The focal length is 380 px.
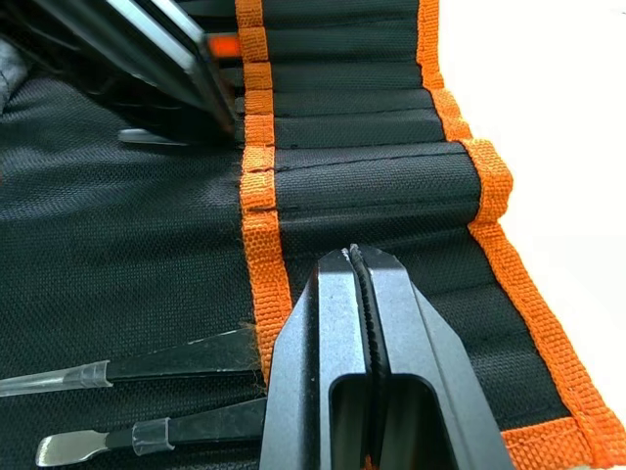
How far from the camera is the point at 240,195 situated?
114mm

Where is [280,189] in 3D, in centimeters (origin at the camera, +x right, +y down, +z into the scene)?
(-1.0, -1.2, 11.4)

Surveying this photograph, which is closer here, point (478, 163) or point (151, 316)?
point (151, 316)

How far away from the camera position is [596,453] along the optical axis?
0.081 m

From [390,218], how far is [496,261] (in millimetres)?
34

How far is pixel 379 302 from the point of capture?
69 millimetres

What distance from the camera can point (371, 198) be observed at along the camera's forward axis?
114mm

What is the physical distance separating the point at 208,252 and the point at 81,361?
0.041 metres

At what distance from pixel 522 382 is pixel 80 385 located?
0.347ft

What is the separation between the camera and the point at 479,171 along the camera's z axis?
119 mm

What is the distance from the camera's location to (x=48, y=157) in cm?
12.2

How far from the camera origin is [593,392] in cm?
8.9

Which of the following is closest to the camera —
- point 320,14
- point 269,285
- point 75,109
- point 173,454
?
point 173,454

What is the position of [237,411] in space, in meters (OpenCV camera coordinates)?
(-0.017, 0.040, 0.084)

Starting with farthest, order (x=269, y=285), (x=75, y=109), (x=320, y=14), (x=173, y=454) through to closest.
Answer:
1. (x=320, y=14)
2. (x=75, y=109)
3. (x=269, y=285)
4. (x=173, y=454)

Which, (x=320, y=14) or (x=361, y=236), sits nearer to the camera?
(x=361, y=236)

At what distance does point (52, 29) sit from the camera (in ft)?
0.303

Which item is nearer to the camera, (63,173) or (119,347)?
(119,347)

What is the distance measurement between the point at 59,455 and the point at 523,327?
11.4 cm

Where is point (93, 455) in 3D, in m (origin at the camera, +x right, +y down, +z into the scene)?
(-0.047, 0.048, 0.081)

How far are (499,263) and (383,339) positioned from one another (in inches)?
2.61

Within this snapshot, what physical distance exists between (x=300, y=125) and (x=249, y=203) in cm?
4.2

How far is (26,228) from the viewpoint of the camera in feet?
0.355
